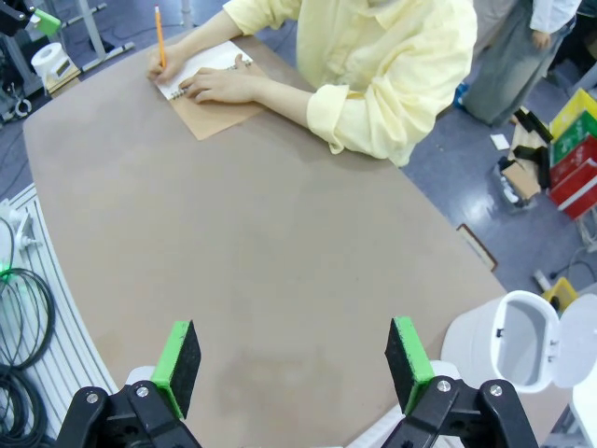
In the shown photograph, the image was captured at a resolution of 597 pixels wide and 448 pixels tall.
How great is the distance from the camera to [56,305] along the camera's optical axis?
22.16 inches

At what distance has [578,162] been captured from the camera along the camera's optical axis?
151.7cm

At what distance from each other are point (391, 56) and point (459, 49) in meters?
0.125

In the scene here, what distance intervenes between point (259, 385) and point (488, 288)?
1.339 ft

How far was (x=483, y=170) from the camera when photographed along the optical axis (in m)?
1.818

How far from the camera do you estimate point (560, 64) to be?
2.602 m

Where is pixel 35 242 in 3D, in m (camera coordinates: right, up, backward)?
(-0.590, -0.020, -0.602)

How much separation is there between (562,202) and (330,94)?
80.14 inches

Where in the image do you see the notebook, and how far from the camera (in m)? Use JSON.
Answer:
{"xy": [214, 58], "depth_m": 0.682}

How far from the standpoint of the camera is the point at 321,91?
22.14 inches

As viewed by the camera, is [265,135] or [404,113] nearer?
[404,113]

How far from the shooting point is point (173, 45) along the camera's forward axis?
0.652 meters

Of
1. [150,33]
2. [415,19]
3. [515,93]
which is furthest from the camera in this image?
[150,33]

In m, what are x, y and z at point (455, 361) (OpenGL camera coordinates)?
(0.218, -0.178, -0.412)

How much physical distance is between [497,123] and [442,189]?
2.616 ft

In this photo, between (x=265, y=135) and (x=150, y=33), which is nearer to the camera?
(x=265, y=135)

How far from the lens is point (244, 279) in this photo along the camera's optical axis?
0.491 metres

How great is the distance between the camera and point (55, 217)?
0.498 meters
